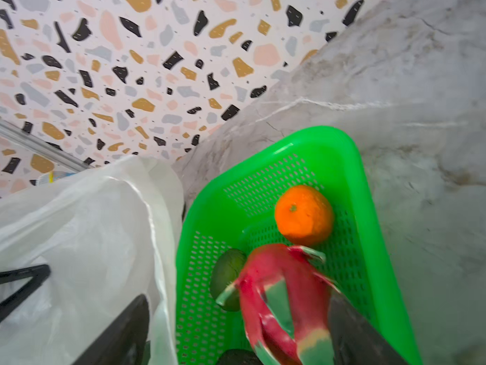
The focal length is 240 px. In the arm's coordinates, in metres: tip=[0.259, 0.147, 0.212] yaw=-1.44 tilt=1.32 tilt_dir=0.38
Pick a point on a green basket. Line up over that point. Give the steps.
Green basket: pixel (315, 158)
Spot straight below the gripper: (398, 358)
Offset right in the picture ≈ 0.005 m, after correcting for the viewing angle (in raw pixels, the point is left of the landing spot)
Offset up in the picture ≈ 0.175 m
Picture right, in the arm's axes = (cos(yaw), sin(yaw)) = (cos(-1.44), sin(-1.44)) = (0.130, -0.991)
Picture up, in the arm's axes = (-sin(yaw), cos(yaw)) = (0.991, 0.130)
Move = offset right * picture right + offset up * picture up = 0.005 * (0.130, -0.991) + 0.175 * (0.991, 0.130) = (0.174, 0.018) m
New position = tip + move = (0.259, 0.147) + (0.174, 0.018) = (0.433, 0.165) m
Distance to move = sqrt(0.174^2 + 0.018^2) = 0.175 m
Lined up before the move (within 0.02 m)? 0.175 >= 0.02, so no
